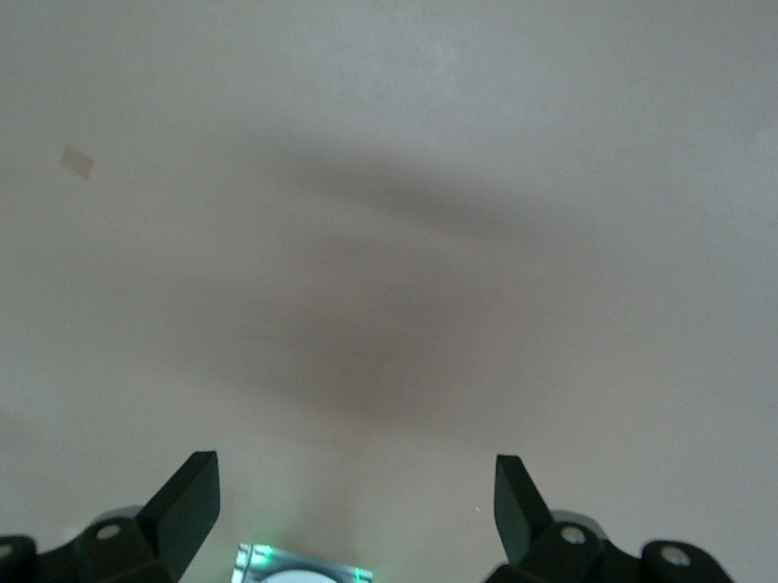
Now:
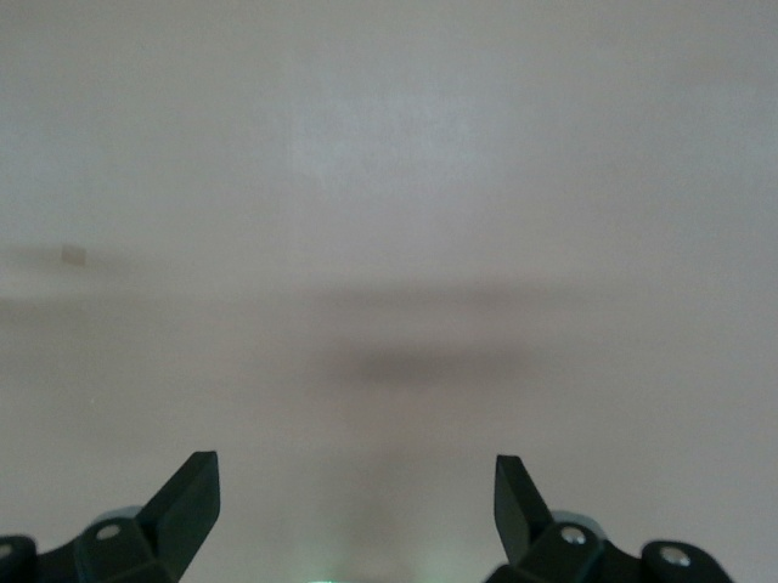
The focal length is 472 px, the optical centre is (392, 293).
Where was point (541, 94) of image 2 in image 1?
[671, 156]
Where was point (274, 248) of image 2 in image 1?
[321, 227]
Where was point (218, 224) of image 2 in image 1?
[264, 181]
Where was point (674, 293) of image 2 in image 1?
[703, 389]
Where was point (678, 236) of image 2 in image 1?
[734, 339]
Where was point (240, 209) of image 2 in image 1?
[295, 172]
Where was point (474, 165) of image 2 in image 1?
[570, 208]
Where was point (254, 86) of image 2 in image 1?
[356, 33]
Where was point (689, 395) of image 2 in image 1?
[673, 477]
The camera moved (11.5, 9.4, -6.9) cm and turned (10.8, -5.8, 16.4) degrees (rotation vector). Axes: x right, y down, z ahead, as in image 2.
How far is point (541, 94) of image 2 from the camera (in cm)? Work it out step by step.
In image 1: (671, 156)
Lens distortion: small
Corrected for the turn = (671, 156) rotated by (-10.8, 5.8, -16.4) degrees = (683, 162)
Shift in x = 683 − 541 = 142 px
Pixels from centre = 683 − 392 = 291 px
Depth = (focal length × move right − pixels from centre × move ahead) ÷ shift = (472 × 11.5 − 291 × (-6.9)) ÷ 142 = (5428 − (-2007.9)) ÷ 142 = 7435.9 ÷ 142 = 52.4 cm
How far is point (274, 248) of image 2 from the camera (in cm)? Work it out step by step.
In image 1: (321, 227)
Lens distortion: small
Corrected for the turn = (321, 227) rotated by (-10.8, 5.8, -16.4) degrees = (366, 331)
Shift in x = 366 − 274 = 92 px
Pixels from centre = 366 − 392 = -26 px
Depth = (focal length × move right − pixels from centre × move ahead) ÷ shift = (472 × 11.5 − (-26) × (-6.9)) ÷ 92 = (5428 − 179.4) ÷ 92 = 5248.6 ÷ 92 = 57.1 cm
